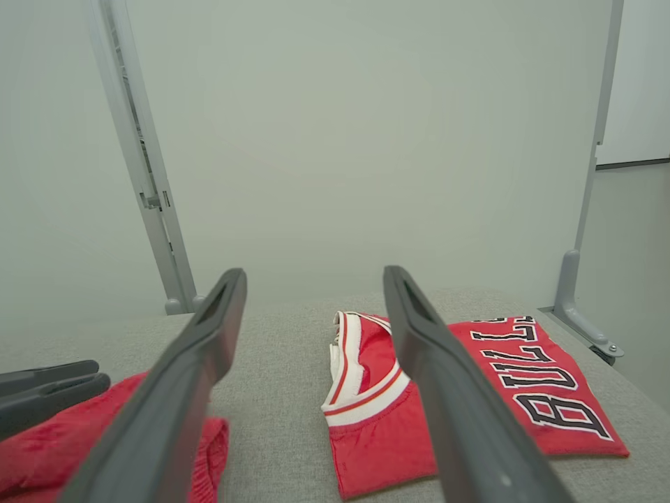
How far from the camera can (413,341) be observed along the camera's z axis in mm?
87

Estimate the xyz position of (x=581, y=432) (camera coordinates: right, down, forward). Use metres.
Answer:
(0.182, 0.135, 0.266)

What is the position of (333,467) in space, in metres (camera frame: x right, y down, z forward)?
(-0.001, 0.164, 0.259)

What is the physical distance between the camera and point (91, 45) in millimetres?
612

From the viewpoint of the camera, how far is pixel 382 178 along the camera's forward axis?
30.86 inches

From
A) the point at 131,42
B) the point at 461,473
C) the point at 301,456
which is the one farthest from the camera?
the point at 131,42

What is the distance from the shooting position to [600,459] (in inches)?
10.26

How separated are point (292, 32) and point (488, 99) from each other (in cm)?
43.0

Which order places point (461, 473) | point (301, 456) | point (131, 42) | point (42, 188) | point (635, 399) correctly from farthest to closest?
point (42, 188), point (131, 42), point (635, 399), point (301, 456), point (461, 473)

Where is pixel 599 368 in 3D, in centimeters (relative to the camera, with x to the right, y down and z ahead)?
(26.3, 11.7, 35.9)

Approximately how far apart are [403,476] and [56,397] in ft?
0.726

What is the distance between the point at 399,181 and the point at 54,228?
797mm

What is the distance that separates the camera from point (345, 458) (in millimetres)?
251

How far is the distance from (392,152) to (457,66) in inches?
8.28

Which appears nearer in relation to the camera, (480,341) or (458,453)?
(458,453)

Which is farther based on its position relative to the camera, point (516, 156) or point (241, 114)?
point (516, 156)

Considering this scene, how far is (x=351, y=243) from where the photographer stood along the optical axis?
0.830 m

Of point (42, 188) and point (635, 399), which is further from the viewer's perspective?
point (42, 188)

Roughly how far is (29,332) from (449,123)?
861 millimetres

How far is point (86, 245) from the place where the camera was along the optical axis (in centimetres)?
74.6

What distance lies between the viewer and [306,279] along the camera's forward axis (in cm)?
84.9

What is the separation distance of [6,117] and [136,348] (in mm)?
629

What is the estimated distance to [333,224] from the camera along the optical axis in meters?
0.807
